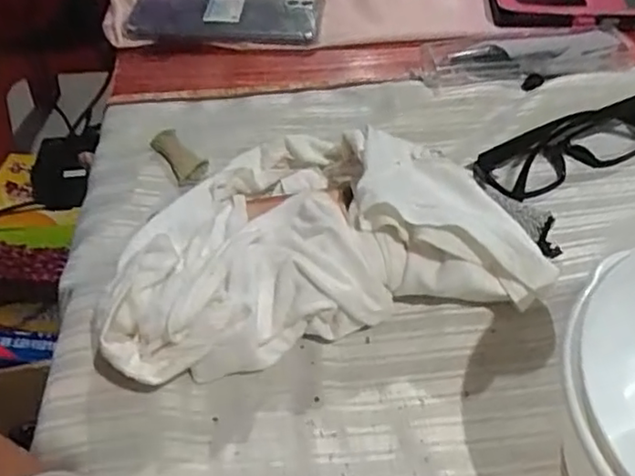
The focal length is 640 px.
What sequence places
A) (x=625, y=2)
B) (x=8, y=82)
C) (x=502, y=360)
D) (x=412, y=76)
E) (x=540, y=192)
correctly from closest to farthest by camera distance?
(x=502, y=360), (x=540, y=192), (x=412, y=76), (x=625, y=2), (x=8, y=82)

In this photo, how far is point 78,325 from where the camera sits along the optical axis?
0.34 meters

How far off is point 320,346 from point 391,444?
6.3 centimetres

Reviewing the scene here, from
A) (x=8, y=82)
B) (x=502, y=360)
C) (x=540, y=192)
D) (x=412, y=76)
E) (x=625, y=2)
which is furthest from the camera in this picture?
(x=8, y=82)

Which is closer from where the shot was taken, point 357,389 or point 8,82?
point 357,389

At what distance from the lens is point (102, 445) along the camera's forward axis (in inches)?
11.62

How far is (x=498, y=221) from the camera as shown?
318 mm

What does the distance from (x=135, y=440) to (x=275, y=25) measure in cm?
36.5

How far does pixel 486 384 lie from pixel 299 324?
3.88 inches

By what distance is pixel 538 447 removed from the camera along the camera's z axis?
0.29 m

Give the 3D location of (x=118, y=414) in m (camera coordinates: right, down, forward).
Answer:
(-0.096, 0.085, 0.307)

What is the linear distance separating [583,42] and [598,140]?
89 millimetres

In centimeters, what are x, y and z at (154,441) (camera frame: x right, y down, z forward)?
(-7.6, 9.5, 29.7)

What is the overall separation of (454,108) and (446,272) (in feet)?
0.54

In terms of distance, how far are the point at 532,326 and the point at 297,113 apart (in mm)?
228

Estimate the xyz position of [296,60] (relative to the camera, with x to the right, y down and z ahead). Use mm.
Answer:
(-17, -146, 524)

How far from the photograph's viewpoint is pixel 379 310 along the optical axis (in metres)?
0.32

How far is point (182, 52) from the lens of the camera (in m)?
0.56

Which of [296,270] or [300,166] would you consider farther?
[300,166]

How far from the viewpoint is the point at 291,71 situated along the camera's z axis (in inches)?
20.28

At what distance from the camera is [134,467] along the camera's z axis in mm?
289

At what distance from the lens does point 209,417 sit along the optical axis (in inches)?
12.16
